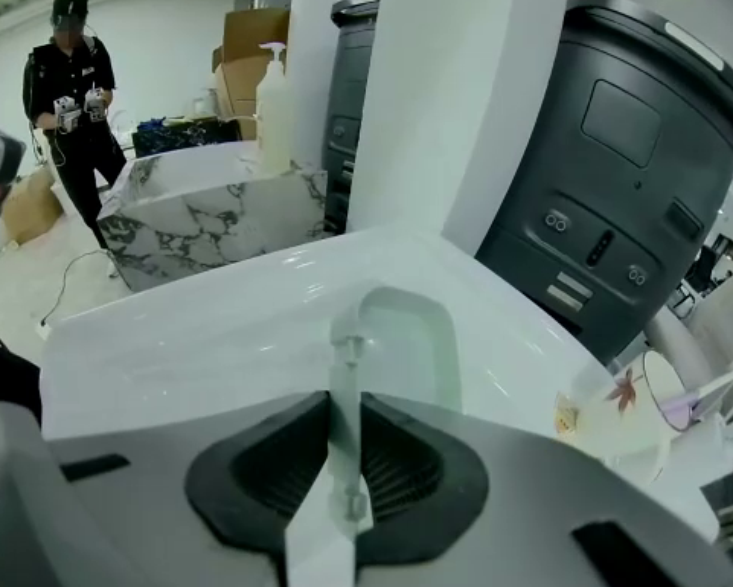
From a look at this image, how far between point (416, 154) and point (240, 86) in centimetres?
114.3

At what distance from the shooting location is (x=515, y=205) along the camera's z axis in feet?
1.518

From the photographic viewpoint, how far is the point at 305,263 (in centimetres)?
25.0

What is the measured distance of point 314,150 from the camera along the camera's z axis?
40.20 inches

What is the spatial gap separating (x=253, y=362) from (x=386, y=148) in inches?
13.89

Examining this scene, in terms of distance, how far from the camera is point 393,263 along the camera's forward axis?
0.951 feet

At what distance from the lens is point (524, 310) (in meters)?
0.247

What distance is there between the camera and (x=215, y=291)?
0.644 ft

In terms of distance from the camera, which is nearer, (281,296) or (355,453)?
(355,453)

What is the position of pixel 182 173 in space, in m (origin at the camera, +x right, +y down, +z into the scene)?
(-0.585, -0.386, 0.547)

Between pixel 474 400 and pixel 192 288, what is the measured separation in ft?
0.938

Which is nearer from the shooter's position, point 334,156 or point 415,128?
point 415,128

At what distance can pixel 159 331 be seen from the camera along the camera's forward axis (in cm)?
15.5

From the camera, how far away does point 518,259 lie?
511mm

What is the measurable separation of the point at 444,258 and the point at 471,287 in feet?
0.179

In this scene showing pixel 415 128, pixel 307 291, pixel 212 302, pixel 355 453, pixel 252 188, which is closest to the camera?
pixel 355 453

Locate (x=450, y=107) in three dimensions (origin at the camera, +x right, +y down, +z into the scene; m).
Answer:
(0.110, -0.230, 0.232)
